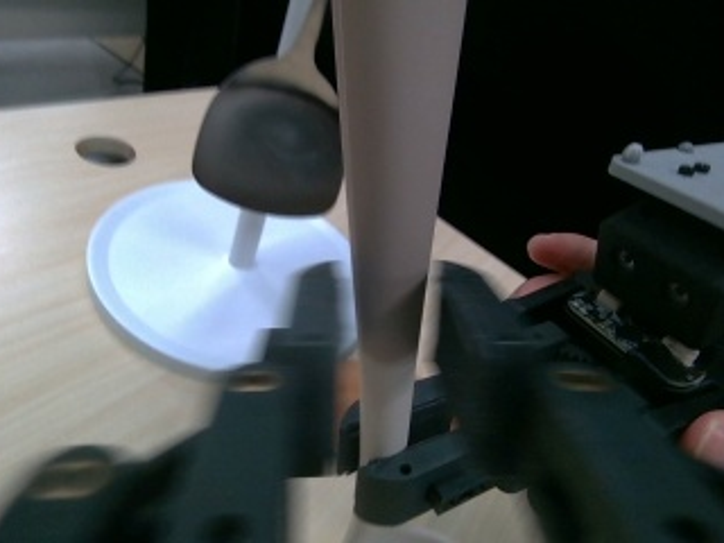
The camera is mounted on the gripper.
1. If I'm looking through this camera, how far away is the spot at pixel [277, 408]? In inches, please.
2.5 inches.
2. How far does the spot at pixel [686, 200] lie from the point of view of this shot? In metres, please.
0.157 metres.
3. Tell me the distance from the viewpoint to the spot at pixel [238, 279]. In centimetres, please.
34.5 centimetres.
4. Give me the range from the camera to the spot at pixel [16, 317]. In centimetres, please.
27.1 centimetres.
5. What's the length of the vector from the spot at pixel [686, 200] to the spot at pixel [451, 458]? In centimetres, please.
10.8 centimetres.
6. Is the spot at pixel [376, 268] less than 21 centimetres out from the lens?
Yep.
